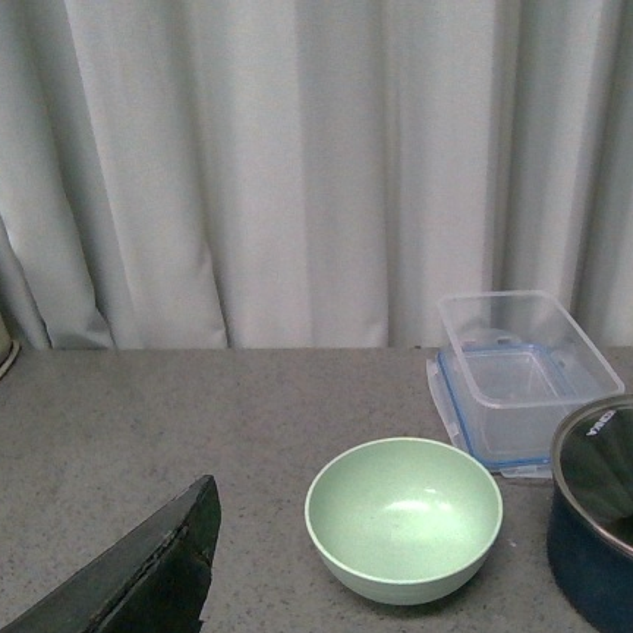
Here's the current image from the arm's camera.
[request] Would you say the green bowl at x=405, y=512 is less than 600 millimeters from the gripper's fingertips? (yes/no)
[reply] Yes.
[request] Figure out the three-component gripper-frame offset to the pot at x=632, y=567. [millimetres]
[reply] Right: 121 millimeters, down: 194 millimeters, forward: 147 millimeters.
